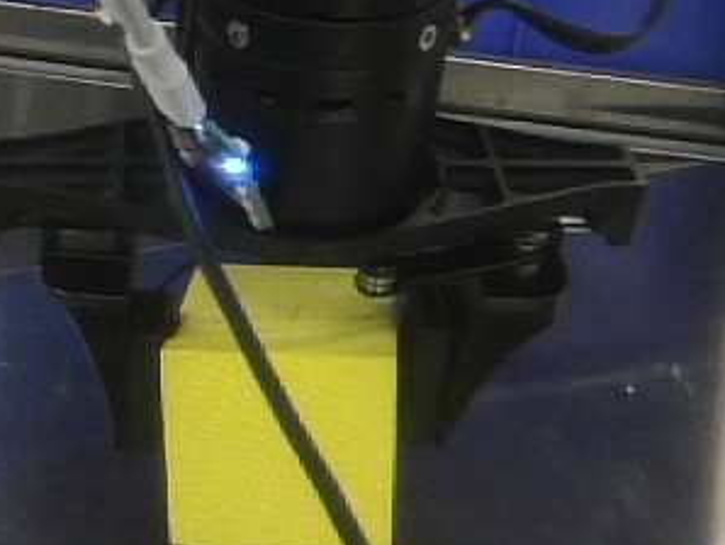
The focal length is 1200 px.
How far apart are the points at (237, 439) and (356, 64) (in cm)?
11.0
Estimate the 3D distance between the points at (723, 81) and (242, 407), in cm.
53.0
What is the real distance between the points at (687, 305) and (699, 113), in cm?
12.9
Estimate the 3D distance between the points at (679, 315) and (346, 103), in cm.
58.3
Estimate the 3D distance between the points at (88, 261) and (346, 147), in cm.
7.4
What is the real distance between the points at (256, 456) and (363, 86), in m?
0.108
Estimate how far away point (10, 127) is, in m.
0.656
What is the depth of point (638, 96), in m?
0.700
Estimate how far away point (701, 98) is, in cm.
70.4
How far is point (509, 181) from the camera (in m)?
0.293
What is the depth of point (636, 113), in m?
0.697
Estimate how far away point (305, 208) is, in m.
0.265
